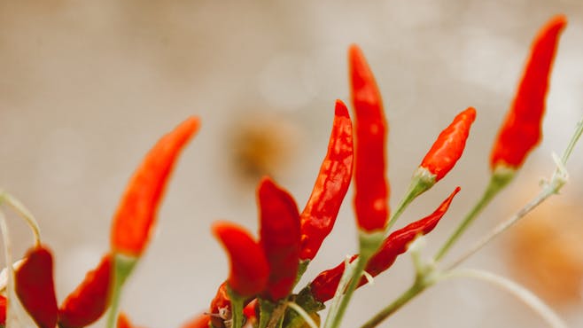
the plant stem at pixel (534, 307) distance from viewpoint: 20.2 centimeters
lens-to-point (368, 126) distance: 21.3 centimeters
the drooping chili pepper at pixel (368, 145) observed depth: 21.3 centimeters
